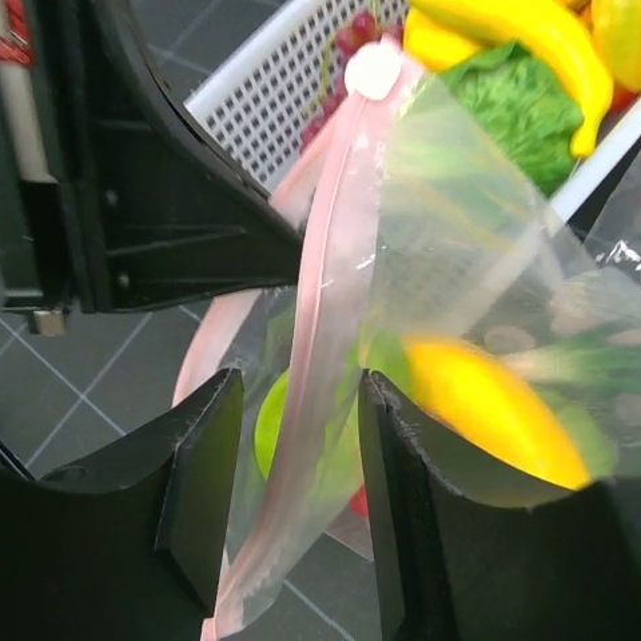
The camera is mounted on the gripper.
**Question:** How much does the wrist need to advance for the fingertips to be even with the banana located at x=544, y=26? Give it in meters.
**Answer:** About 0.271 m

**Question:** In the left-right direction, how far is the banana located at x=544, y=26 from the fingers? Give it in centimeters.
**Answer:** 15.1 cm right

